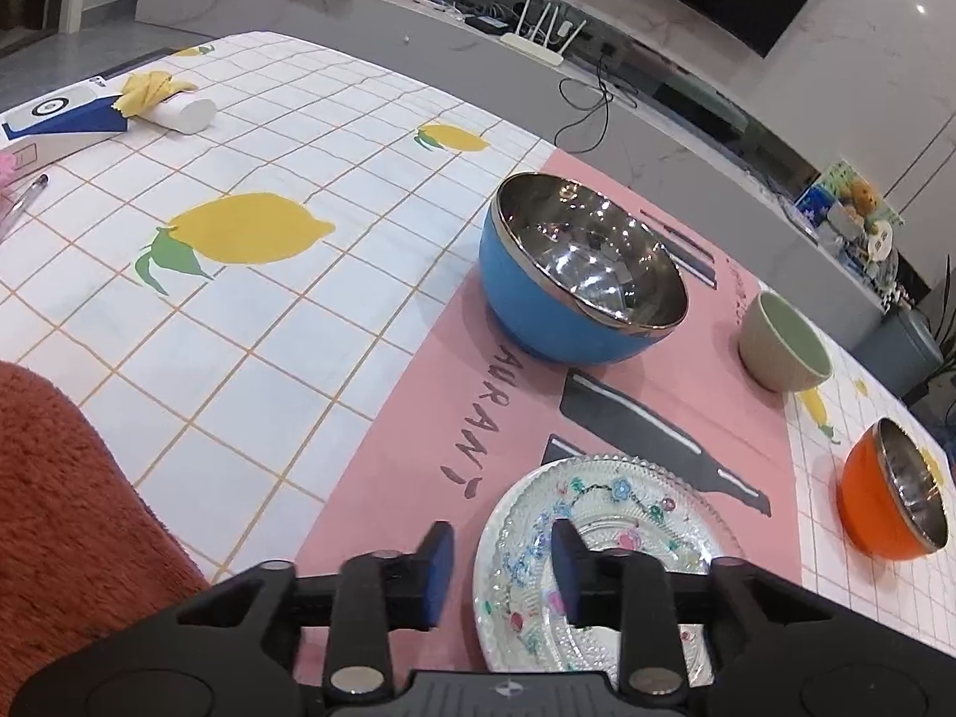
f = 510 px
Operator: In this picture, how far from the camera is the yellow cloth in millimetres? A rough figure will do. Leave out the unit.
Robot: 244
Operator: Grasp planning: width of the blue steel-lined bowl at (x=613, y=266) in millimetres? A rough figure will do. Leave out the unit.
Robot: 108
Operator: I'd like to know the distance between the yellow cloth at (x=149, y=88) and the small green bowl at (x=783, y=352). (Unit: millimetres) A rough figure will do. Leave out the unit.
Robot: 531
